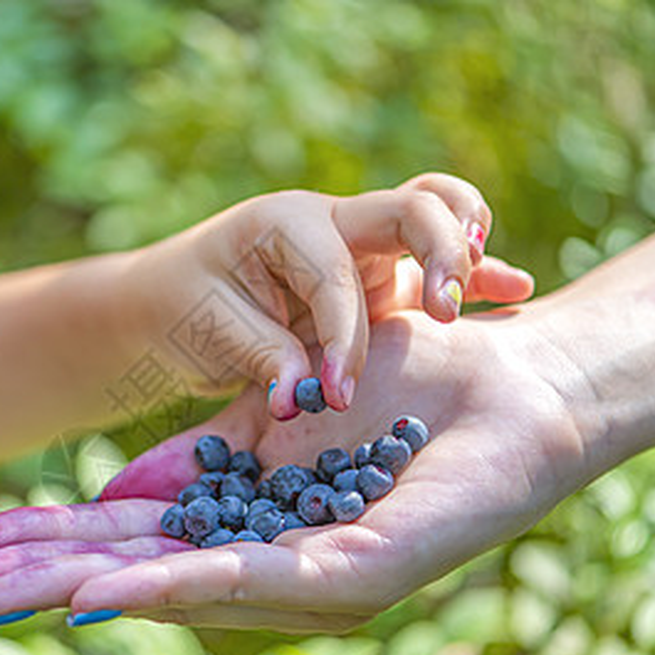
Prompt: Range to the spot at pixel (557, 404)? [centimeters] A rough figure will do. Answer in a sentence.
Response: The estimated depth of the spot at pixel (557, 404) from the camera is 48 centimeters.

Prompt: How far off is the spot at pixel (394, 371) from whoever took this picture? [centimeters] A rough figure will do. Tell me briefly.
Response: The spot at pixel (394, 371) sits 50 centimeters from the camera.

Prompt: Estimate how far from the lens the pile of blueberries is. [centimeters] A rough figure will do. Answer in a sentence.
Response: The pile of blueberries appears at a camera distance of 49 centimeters.

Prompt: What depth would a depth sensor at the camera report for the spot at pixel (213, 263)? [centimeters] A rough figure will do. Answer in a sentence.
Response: The distance from the camera to the spot at pixel (213, 263) is 51 centimeters.

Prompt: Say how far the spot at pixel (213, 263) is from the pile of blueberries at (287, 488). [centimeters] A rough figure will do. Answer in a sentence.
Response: A straight line from the spot at pixel (213, 263) to the pile of blueberries at (287, 488) would be 7 centimeters long.

